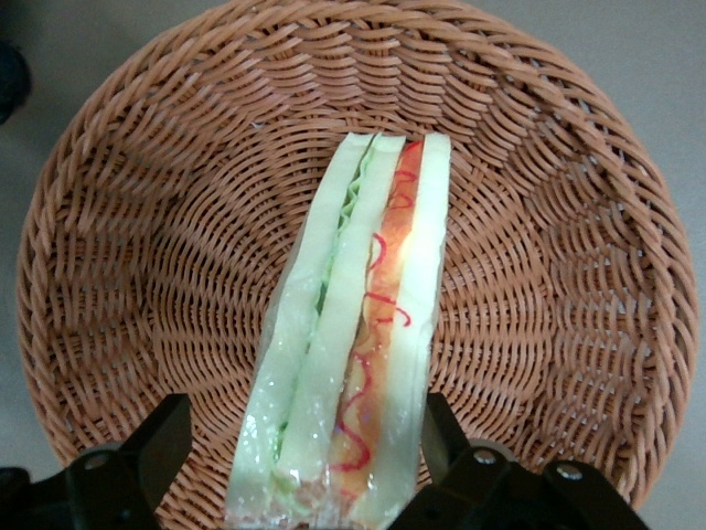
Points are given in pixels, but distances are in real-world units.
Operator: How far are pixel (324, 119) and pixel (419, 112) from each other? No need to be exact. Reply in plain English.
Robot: The Euclidean distance from pixel (324, 119) to pixel (419, 112) measures 5 cm.
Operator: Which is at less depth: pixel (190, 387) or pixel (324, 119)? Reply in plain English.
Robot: Between pixel (190, 387) and pixel (324, 119), the one more in the foreground is pixel (324, 119).
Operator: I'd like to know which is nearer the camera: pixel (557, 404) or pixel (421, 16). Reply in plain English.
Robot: When pixel (557, 404) and pixel (421, 16) are compared by distance to the camera, the closer is pixel (421, 16).
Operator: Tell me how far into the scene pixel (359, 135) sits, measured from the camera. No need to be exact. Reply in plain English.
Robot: Relative to the camera, pixel (359, 135) sits at a depth of 19 cm.
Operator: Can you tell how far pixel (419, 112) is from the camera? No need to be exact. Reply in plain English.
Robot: From where the picture was taken, pixel (419, 112) is about 19 cm away.
